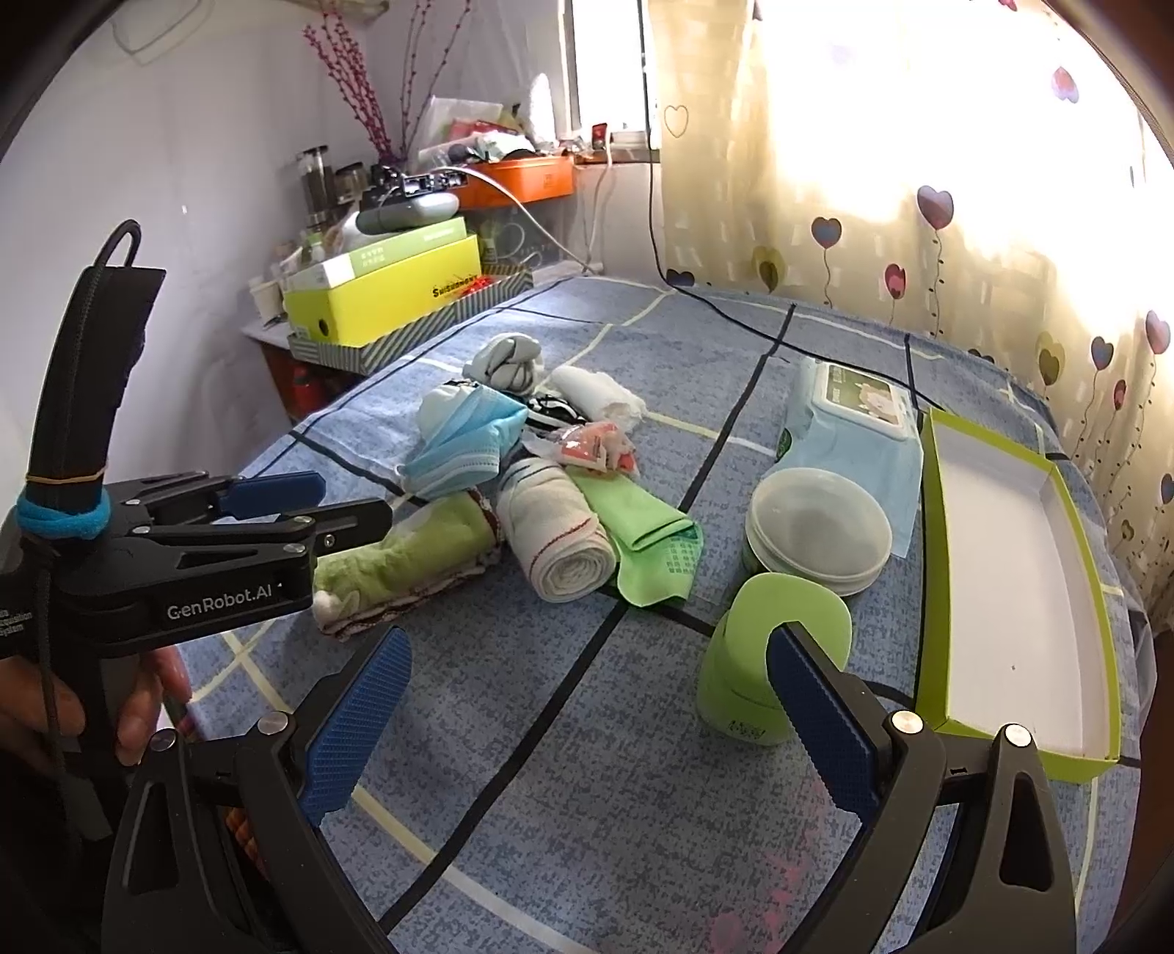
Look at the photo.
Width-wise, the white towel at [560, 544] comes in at 4.3 centimetres.
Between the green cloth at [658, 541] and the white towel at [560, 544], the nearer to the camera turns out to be the white towel.
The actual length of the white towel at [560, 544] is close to 7.9 centimetres.
